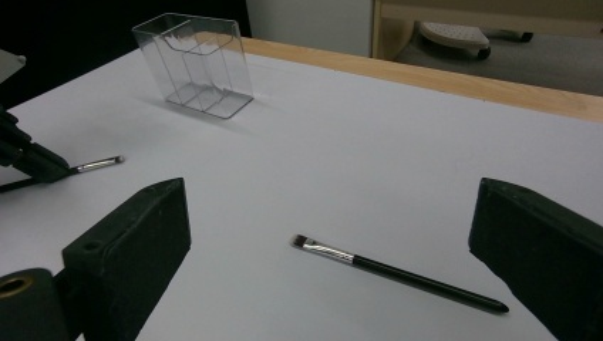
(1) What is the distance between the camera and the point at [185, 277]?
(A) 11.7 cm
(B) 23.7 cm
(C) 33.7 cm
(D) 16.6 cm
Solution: (B)
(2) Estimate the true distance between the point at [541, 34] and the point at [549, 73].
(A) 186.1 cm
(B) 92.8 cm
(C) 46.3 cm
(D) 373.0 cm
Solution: (C)
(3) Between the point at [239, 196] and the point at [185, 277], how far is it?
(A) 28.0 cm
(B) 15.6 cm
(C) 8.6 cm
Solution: (C)
